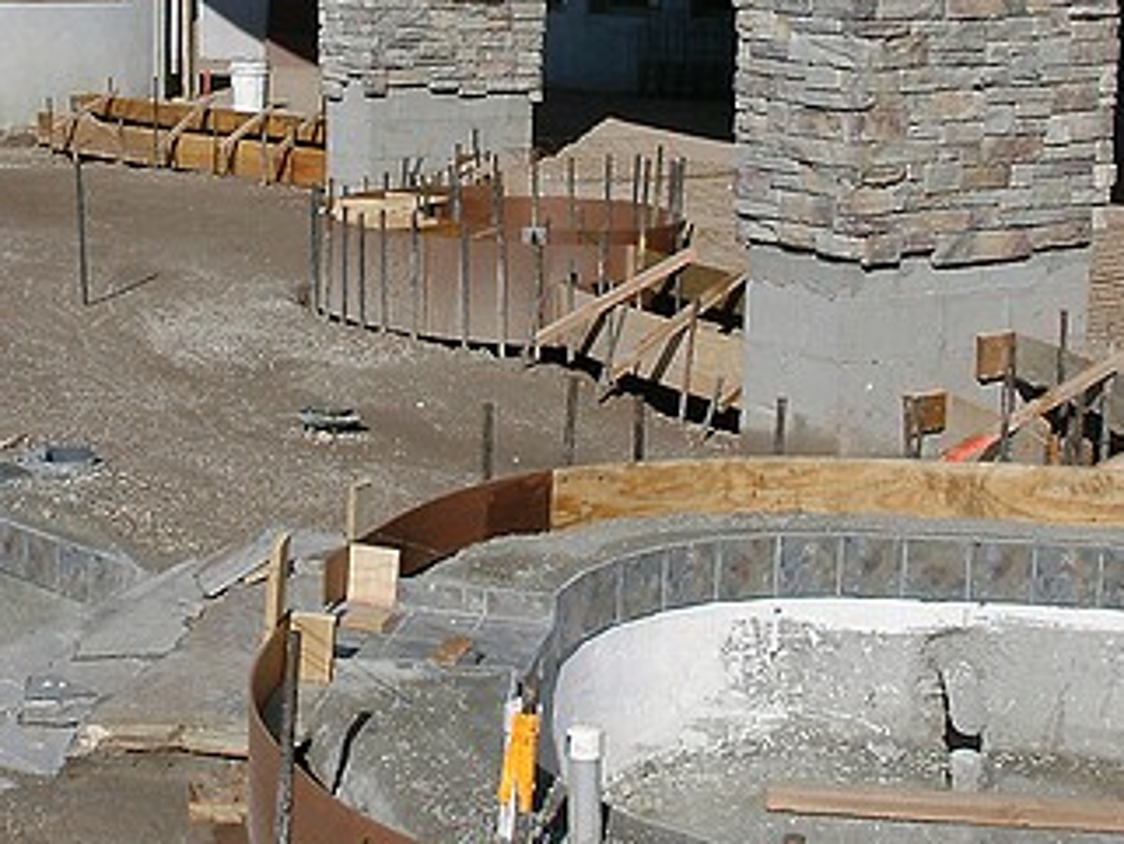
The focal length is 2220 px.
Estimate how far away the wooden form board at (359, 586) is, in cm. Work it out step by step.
Edges: (363, 541), (363, 632)
True span ≈ 29.9 cm
Apparent span = 632 - 541 = 91 px
Depth = focal length · true span / apparent span = 2220 · 29.9 / 91 = 729.4 cm
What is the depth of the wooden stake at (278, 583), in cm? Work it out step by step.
Edges: (282, 530), (275, 636)
True span ≈ 34.6 cm
Apparent span = √((282 - 275)² + (636 - 530)²) = 106 px
Depth = focal length · true span / apparent span = 2220 · 34.6 / 106 = 724.6 cm
